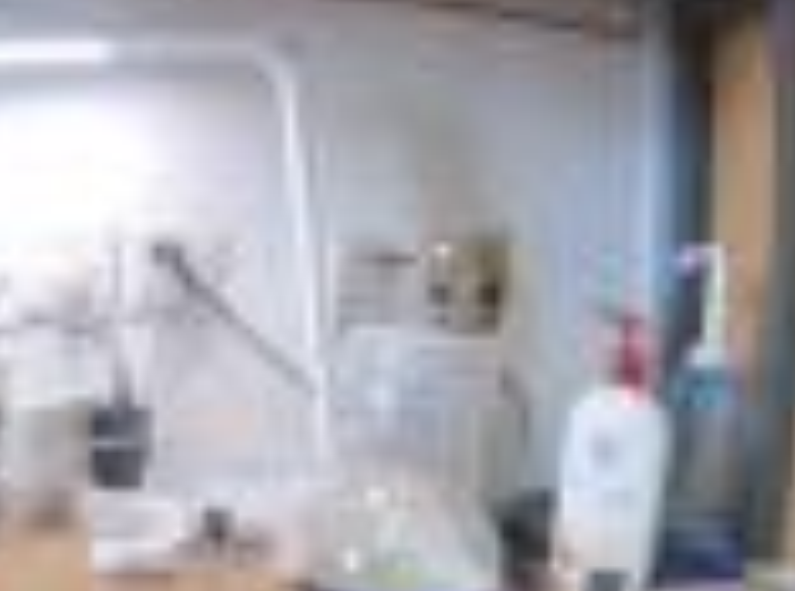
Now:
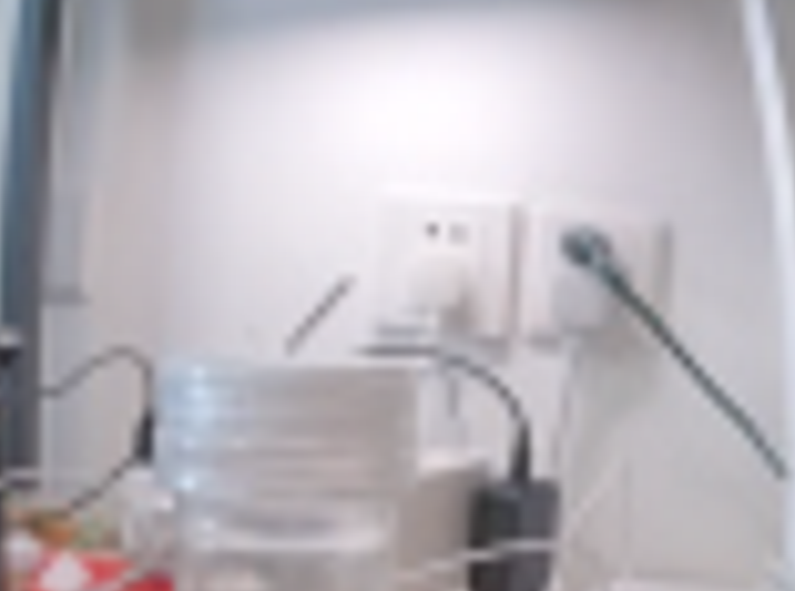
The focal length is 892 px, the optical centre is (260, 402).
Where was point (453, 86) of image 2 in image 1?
[76, 143]
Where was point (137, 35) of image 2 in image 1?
out of view
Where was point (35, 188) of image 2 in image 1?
out of view
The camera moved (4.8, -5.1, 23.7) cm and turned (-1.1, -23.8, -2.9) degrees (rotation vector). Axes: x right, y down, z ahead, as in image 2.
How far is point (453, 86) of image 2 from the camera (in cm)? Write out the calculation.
Match in image 1: (76, 143)
Lens distortion: too large to triangulate
Depth by eye ≈ 52.9 cm
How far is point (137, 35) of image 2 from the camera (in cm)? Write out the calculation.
Match in image 1: out of view, so can't triangulate
Depth by eye ≈ 60.0 cm
